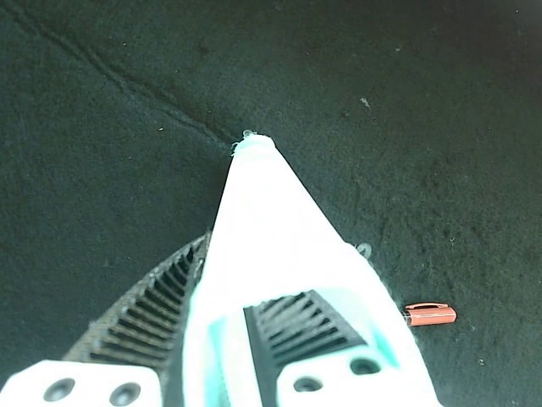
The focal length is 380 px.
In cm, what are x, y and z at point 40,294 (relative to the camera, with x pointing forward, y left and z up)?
(25.0, 14.3, -6.2)

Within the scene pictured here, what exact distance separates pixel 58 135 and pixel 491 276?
0.29m

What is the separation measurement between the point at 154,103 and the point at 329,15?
0.13 metres

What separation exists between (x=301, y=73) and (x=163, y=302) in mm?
195

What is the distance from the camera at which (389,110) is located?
0.25 m

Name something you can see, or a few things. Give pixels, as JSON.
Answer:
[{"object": "floppy pouch", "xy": [255, 204]}]

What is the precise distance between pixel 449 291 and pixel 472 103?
12.0 centimetres

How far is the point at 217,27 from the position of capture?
0.26 m

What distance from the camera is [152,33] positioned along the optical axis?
0.860ft

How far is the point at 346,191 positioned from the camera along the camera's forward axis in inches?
9.76

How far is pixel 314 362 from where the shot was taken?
76 millimetres

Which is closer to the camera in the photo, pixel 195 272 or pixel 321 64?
pixel 195 272

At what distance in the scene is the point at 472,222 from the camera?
0.24 meters

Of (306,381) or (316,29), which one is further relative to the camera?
(316,29)

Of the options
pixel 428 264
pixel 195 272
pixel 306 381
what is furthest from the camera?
pixel 428 264

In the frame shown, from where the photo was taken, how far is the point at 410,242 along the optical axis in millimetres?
243

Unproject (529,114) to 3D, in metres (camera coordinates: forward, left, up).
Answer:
(0.244, -0.170, 0.054)

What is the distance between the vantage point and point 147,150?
0.839 feet
